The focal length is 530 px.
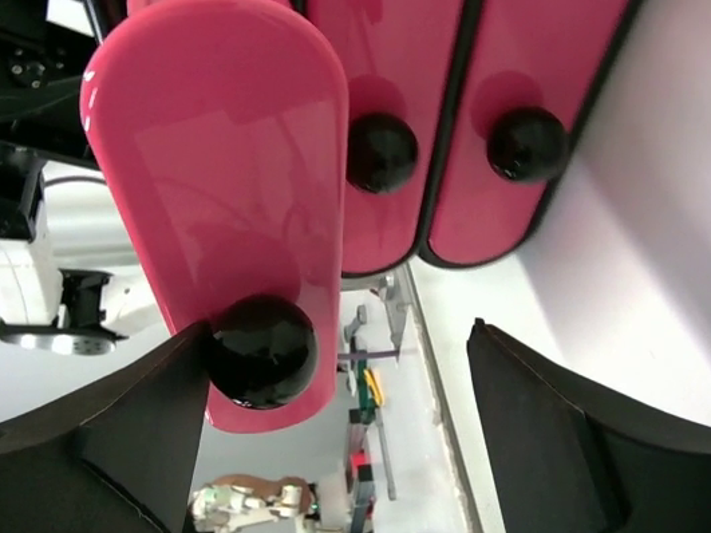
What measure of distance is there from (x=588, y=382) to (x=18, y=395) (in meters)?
1.504

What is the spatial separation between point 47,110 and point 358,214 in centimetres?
18.7

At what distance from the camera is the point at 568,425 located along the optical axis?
0.282ft

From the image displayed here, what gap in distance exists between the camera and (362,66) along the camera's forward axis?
0.179 meters

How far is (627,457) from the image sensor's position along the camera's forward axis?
0.069 metres

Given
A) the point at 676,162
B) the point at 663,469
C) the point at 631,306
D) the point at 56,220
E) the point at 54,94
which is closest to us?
the point at 663,469

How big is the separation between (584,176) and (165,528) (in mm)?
203

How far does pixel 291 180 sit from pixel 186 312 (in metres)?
0.050

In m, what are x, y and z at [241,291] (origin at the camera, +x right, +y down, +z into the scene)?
(-0.031, 0.007, 0.142)

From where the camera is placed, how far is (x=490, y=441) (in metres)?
0.132

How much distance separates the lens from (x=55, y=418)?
8.2cm

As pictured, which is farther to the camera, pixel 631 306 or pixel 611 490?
pixel 631 306

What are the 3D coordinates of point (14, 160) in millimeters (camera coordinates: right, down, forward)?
(-256, -80, 388)

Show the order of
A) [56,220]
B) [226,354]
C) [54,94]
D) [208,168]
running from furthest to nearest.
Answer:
1. [56,220]
2. [54,94]
3. [226,354]
4. [208,168]

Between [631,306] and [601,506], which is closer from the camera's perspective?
[601,506]

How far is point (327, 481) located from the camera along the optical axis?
117.8 cm

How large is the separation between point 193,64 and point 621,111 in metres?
0.165

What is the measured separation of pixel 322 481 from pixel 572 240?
1.083 meters

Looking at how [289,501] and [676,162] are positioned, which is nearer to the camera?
[676,162]

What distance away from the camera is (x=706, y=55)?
0.511 ft

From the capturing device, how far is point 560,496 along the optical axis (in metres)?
0.090

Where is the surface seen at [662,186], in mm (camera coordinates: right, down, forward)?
(105, -27, 180)

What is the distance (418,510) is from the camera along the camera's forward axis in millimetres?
586
